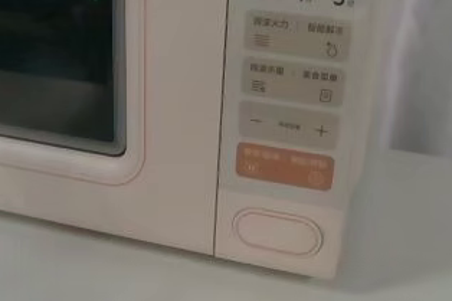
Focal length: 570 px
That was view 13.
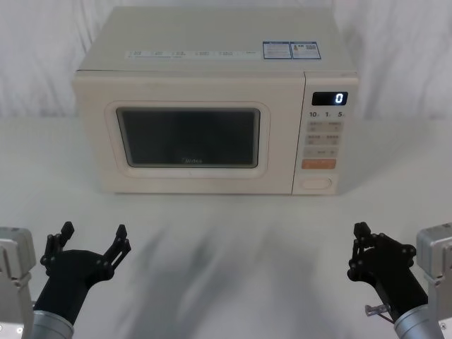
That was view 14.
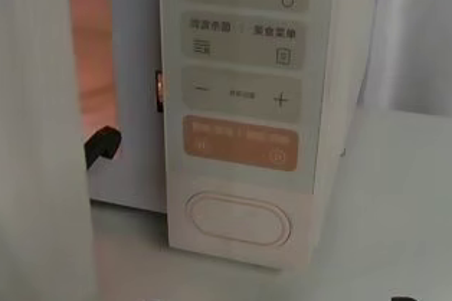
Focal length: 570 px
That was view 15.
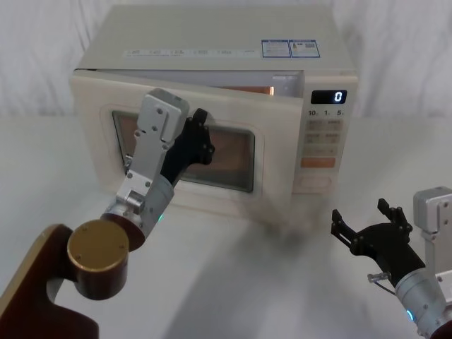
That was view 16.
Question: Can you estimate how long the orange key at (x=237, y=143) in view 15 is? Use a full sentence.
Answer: The real-world length of the orange key at (x=237, y=143) in view 15 comes to approximately 5.8 cm.

